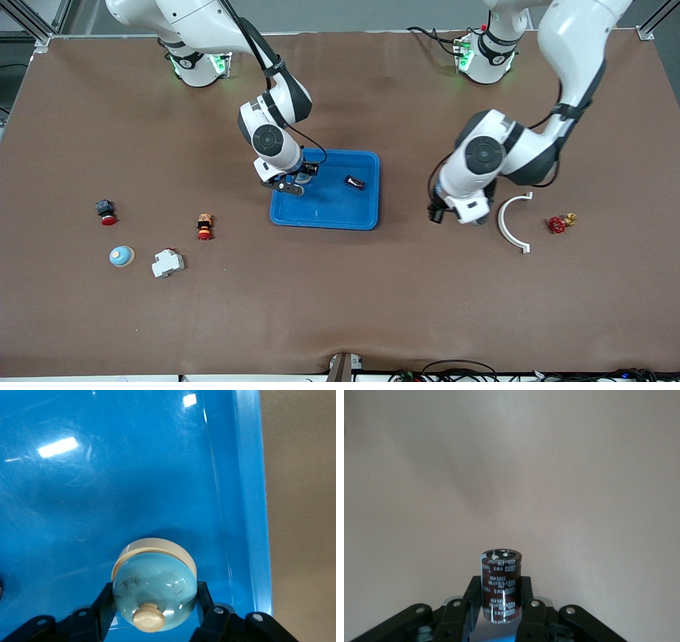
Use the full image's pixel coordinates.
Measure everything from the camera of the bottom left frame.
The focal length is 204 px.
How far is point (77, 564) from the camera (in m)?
0.176
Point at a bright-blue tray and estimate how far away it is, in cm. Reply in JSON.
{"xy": [157, 469], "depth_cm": 14.7}
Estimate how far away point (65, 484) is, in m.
0.152
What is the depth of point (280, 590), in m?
0.185
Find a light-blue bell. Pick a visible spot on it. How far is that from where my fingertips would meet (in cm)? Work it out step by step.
Where the fingertips would meet: pixel (156, 590), depth ≈ 16.4 cm
Light-blue bell: pixel (155, 586), depth ≈ 12.1 cm
Ahead = object depth − fingertip depth = 12.1 − 16.4 = -4.3 cm
Right of the fingertips ≈ 0.3 cm
Down from the fingertips ≈ -1.8 cm
Distance = √(ahead² + right² + down²) = √((-4.3)² + 0.3² + (-1.8)²) = 4.7 cm
